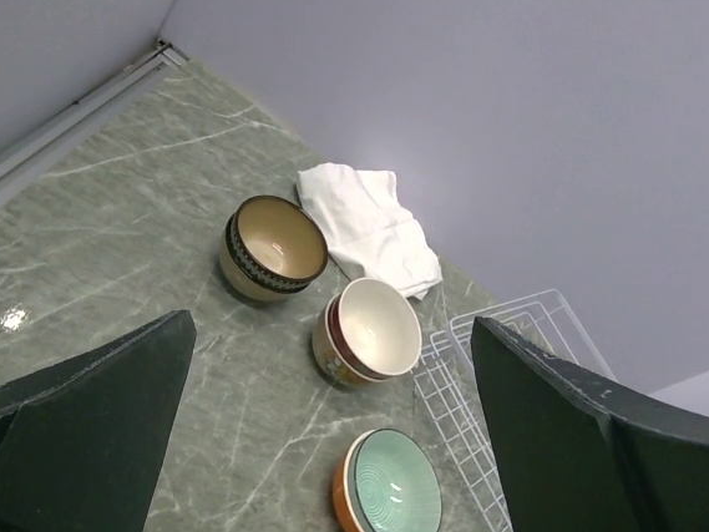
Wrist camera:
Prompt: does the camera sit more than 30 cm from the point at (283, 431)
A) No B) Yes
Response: B)

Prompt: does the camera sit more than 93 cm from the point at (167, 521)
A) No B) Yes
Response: A)

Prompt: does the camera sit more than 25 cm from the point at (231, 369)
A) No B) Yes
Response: B)

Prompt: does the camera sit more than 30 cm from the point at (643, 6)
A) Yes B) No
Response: A)

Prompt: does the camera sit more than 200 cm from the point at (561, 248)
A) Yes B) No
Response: B)

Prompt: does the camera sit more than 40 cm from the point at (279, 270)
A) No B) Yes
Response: B)

